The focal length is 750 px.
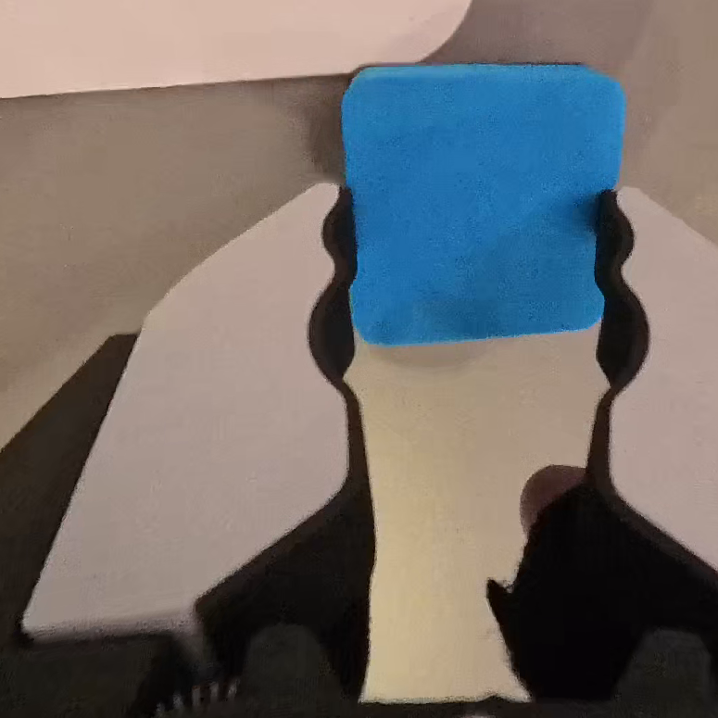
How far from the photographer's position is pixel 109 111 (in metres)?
0.152

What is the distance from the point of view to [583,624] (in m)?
0.217

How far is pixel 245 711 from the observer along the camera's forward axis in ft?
0.194

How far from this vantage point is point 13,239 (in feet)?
0.545

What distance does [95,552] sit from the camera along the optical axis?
75 mm

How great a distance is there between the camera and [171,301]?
10.3cm
